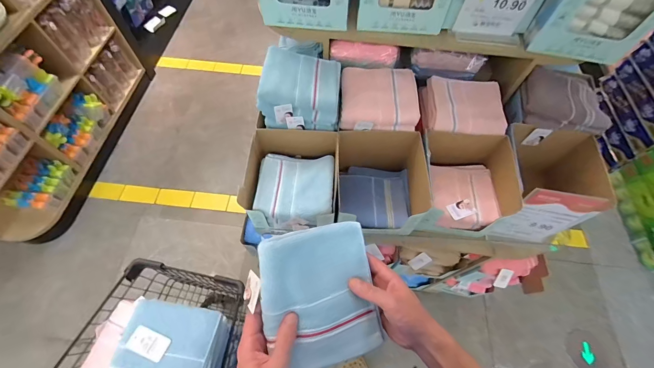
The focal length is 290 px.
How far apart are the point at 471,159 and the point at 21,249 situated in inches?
81.00

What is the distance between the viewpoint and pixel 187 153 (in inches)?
73.54

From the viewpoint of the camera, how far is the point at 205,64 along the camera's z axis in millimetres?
2213

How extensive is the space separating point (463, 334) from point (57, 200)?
2.143 meters

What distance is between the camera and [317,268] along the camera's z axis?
1.271 feet

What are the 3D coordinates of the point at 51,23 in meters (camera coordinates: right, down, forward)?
(-1.304, -0.760, 1.362)

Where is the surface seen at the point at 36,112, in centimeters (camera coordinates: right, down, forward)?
(-135.5, -33.5, 133.9)

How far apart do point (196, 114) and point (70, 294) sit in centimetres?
127.8

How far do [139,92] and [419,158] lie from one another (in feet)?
7.023

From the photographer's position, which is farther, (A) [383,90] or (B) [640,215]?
(B) [640,215]

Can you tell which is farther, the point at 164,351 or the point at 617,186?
the point at 617,186

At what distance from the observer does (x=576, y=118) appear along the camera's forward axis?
67.7 centimetres

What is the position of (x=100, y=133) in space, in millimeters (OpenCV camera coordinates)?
(-1340, -301, 1698)

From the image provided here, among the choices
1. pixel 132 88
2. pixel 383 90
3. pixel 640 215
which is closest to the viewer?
pixel 383 90

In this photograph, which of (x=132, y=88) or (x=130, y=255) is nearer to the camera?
(x=130, y=255)

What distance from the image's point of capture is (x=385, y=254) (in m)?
0.928

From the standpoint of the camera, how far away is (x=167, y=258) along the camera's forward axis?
1.544 meters

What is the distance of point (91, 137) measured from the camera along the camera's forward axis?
64.24 inches

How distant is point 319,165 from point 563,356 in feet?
5.181

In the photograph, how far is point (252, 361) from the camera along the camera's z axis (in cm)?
34.0

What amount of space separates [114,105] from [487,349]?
246.2 cm

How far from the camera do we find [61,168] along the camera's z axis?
1.504 m

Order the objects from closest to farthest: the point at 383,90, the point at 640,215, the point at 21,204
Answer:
the point at 383,90, the point at 21,204, the point at 640,215
